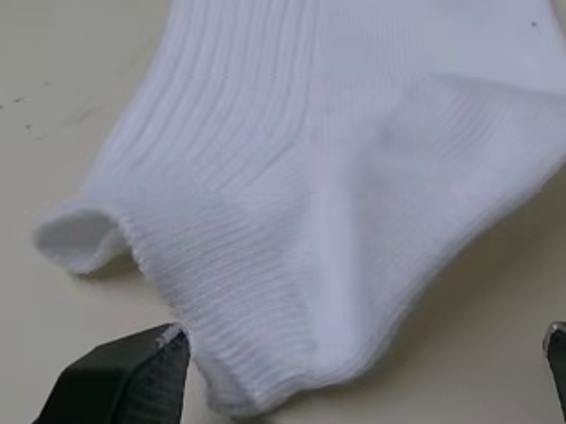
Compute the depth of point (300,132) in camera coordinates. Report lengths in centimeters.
13.0 cm.
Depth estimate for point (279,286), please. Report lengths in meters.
0.115 m.
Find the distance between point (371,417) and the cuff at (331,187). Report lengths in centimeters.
3.9 cm.
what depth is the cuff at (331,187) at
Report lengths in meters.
0.118 m.
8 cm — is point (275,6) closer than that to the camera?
No.
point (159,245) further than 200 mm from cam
No.
